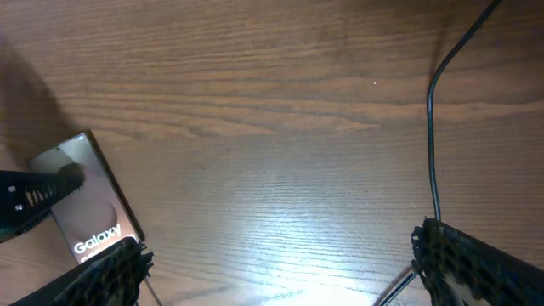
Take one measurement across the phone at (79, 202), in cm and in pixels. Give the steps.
Real size ≈ 9.4 cm
Opposite edges: (53, 216), (117, 183)
Size in the image = √((117 − 53)² + (216 − 183)²) = 72 px
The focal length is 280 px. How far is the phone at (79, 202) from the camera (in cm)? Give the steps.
Depth = focal length × real size ÷ size in the image = 280 × 9.4 ÷ 72 = 36.6 cm
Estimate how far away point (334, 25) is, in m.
0.27
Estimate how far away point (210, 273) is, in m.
0.34
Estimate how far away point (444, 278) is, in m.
0.08
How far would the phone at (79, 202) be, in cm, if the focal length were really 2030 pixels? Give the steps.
Depth = focal length × real size ÷ size in the image = 2030 × 9.4 ÷ 72 = 265.0 cm
